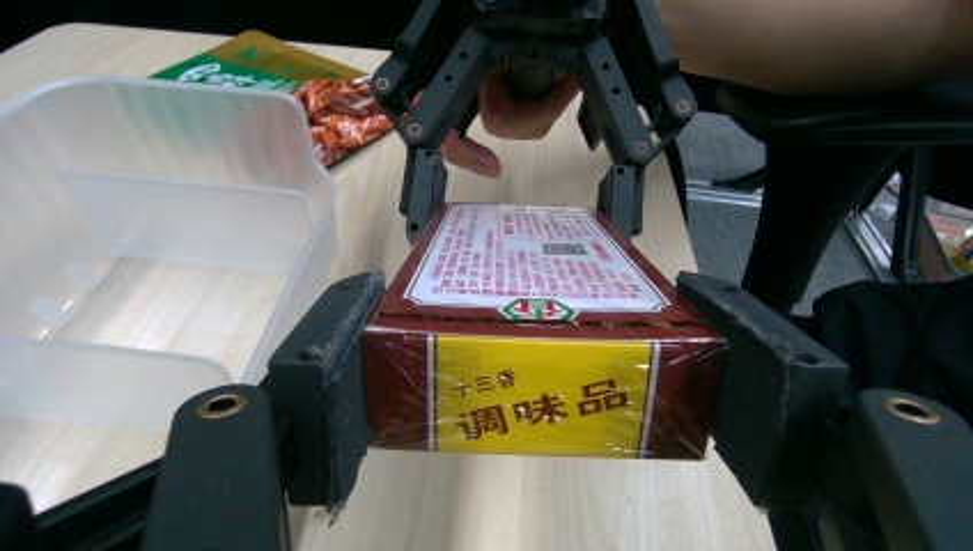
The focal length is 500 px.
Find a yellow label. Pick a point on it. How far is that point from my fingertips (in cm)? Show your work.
Where the fingertips would meet: pixel (529, 309), depth ≈ 11.4 cm
Yellow label: pixel (542, 396), depth ≈ 8.1 cm
Forward = object depth - fingertip depth = 8.1 - 11.4 = -3.3 cm
Right of the fingertips ≈ -0.1 cm
Down from the fingertips ≈ 1.2 cm
Total distance = sqrt(forward^2 + right^2 + down^2) = sqrt((-3.3)^2 + (-0.1)^2 + 1.2^2) = 3.5 cm
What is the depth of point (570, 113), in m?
0.442
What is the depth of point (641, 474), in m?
0.226
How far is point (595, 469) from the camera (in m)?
0.225
